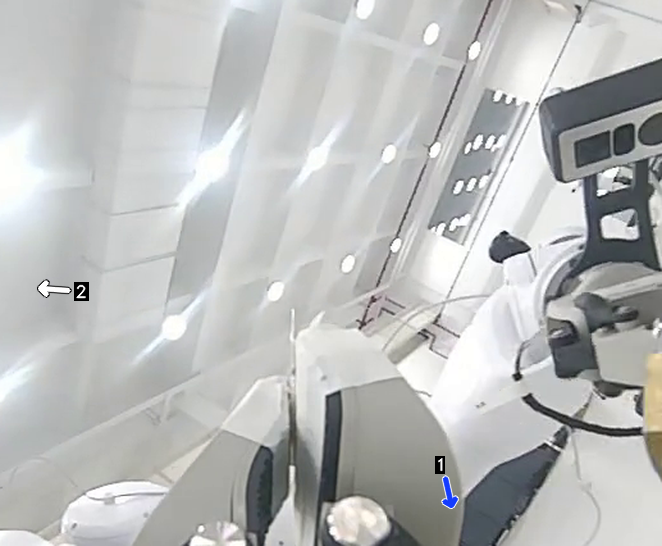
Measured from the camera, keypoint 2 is 3.76 m away.
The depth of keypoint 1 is 0.10 m.
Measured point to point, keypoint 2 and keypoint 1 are 4.10 m apart.
